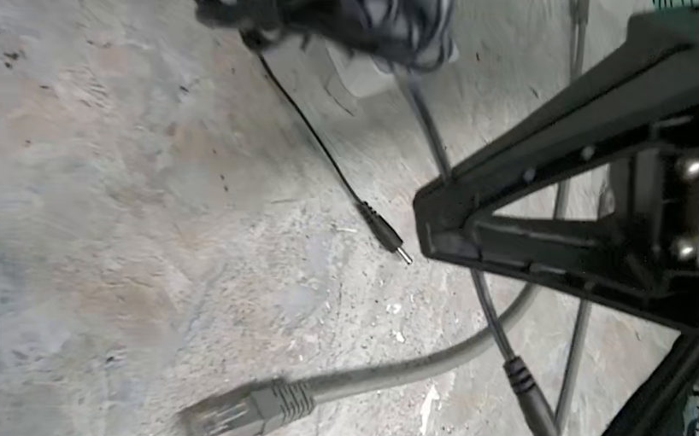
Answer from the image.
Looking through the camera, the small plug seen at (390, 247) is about 27.5 centimetres away.
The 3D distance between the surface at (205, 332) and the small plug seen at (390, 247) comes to 9.4 centimetres.
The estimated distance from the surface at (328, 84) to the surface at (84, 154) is 11.3 centimetres.
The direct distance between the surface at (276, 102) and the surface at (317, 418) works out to 12.6 centimetres.
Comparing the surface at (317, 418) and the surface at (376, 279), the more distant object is the surface at (376, 279).
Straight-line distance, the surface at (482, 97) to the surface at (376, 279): 14.7 centimetres.
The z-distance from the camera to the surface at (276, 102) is 26.1 centimetres.
